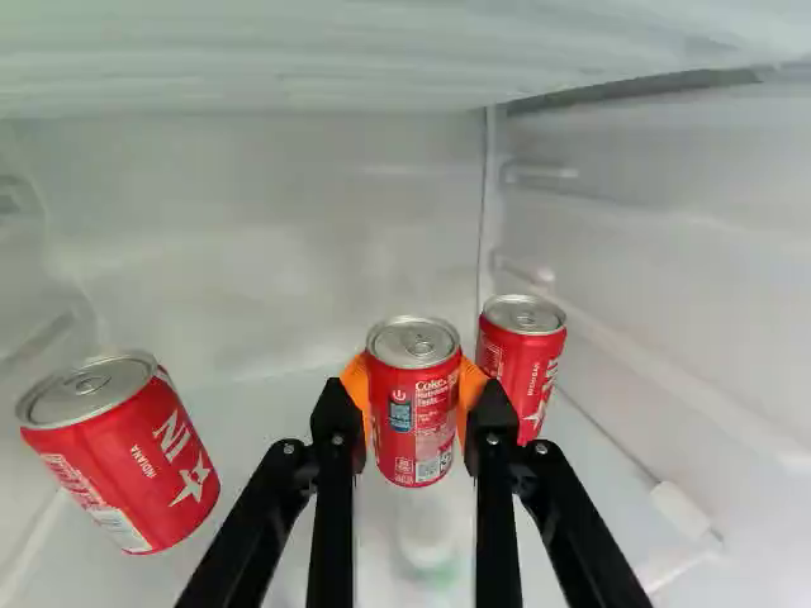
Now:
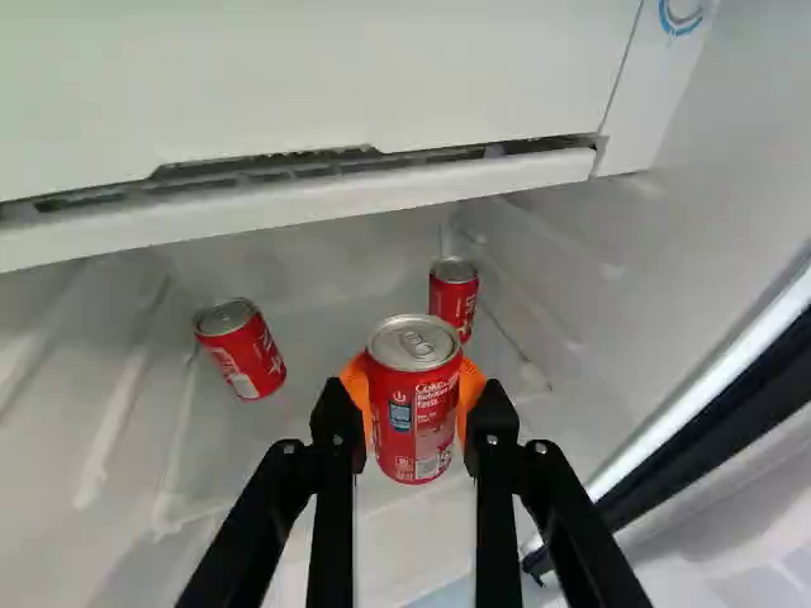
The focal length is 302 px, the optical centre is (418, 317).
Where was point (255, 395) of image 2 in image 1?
[145, 547]
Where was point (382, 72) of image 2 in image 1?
out of view
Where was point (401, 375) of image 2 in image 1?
moved
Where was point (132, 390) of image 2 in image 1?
out of view
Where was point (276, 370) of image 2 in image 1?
[193, 495]
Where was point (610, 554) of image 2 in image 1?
on the gripper
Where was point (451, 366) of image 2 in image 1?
moved
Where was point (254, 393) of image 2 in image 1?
[141, 543]
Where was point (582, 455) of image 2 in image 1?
out of view
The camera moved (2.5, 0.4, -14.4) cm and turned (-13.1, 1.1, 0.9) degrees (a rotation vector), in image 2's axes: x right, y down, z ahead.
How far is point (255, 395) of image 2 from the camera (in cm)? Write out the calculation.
In image 1: (145, 547)
Lens distortion: too large to triangulate
Estimated depth ~ 32.1 cm
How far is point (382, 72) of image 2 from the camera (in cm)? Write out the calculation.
In image 1: out of view, so can't triangulate
Estimated depth ~ 11.1 cm
